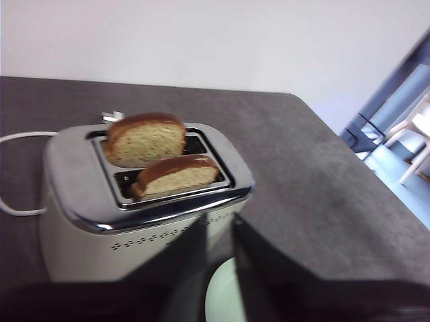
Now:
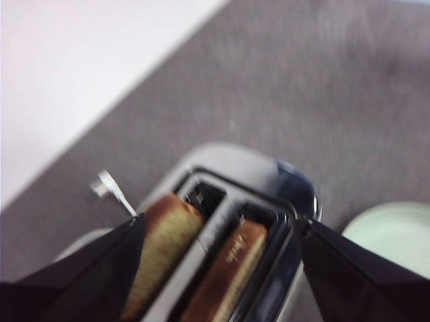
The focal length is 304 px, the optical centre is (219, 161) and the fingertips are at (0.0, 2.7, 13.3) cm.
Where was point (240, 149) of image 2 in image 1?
[229, 142]
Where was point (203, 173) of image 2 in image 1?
[201, 136]
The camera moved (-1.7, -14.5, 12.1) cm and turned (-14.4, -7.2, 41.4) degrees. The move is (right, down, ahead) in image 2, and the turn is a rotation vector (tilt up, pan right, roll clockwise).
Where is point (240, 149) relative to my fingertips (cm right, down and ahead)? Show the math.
Same point in image 1: (229, 142)
Lens distortion: small
Corrected for the turn = (229, 142) rotated by (14.4, 7.2, -41.4) degrees = (222, 53)
Shift in y = 53 - 149 = -96 px
Pixels from centre = 53 - 161 = -108 px
Depth = (focal length · move down - pixels from centre · move ahead) / shift = (304 · (-14.5) - (-108) · 12.1) / (-96) = (-4408 - (-1306.8)) / (-96) = -3101.2 / (-96) = 32.3 cm
Right of the camera = (x - centre x) · depth / focal length = (240 - 219) · 32.3 / 304 = 2.2 cm
Down from the camera = (y - centre y) · depth / focal length = (149 - 161) · 32.3 / 304 = -1.3 cm
From the fingertips = (right, down, depth) - fingertips = (2.2, -1.3, 32.3) - (0.0, 2.7, 13.3) = (2.2, -4.0, 19.0) cm
Between the fingers? no
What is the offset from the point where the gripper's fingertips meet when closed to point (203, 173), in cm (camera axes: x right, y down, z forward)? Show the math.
Same point in image 1: (201, 136)
Lens distortion: small
Corrected for the turn = (201, 136) rotated by (14.4, 7.2, -41.4) degrees = (196, 69)
Shift in y = 69 - 173 = -104 px
Pixels from centre = 69 - 161 = -92 px
Depth = (focal length · move down - pixels from centre · move ahead) / shift = (304 · (-14.5) - (-92) · 12.1) / (-104) = (-4408 - (-1113.2)) / (-104) = -3294.8 / (-104) = 31.7 cm
Right of the camera = (x - centre x) · depth / focal length = (203 - 219) · 31.7 / 304 = -1.7 cm
Down from the camera = (y - centre y) · depth / focal length = (173 - 161) · 31.7 / 304 = 1.3 cm
From the fingertips = (right, down, depth) - fingertips = (-1.7, 1.3, 31.7) - (0.0, 2.7, 13.3) = (-1.7, -1.4, 18.4) cm
Between the fingers? no
